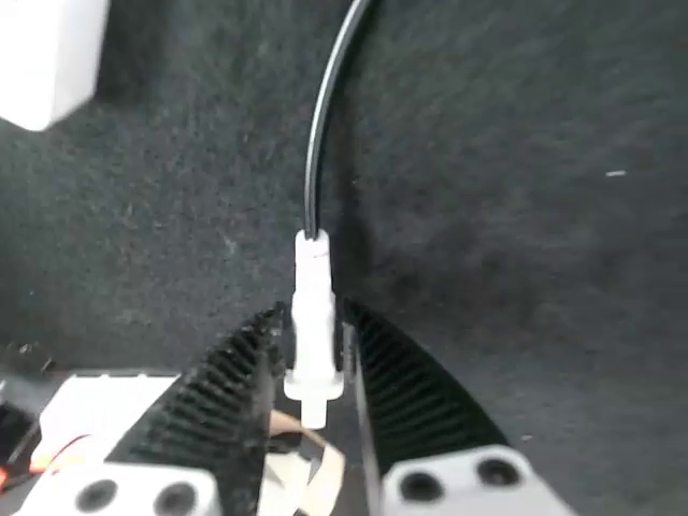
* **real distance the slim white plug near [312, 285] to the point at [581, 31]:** 7.5 cm
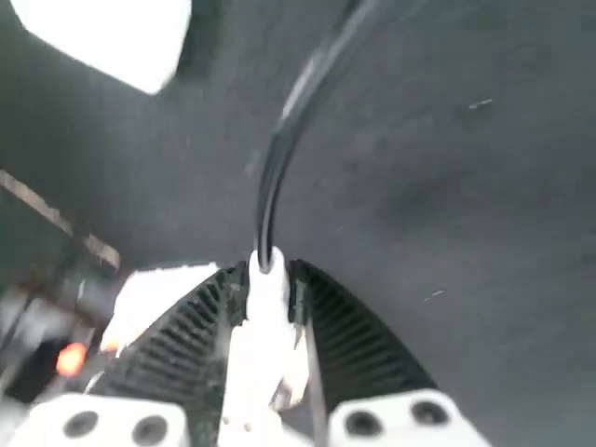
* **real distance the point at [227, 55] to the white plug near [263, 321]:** 9.1 cm
